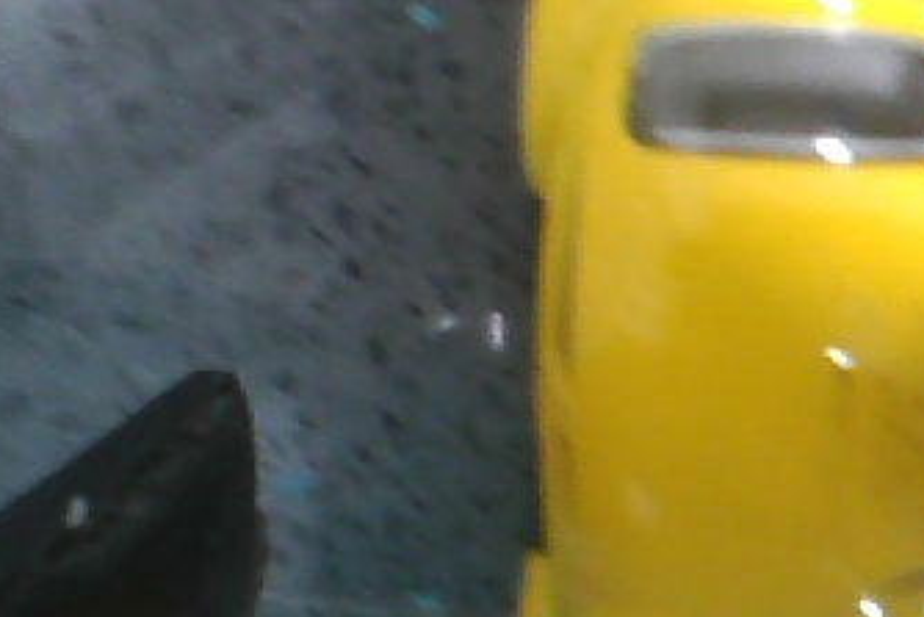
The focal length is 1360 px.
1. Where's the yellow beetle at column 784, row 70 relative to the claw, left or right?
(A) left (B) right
B
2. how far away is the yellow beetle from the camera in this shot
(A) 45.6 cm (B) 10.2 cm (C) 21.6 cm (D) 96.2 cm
B
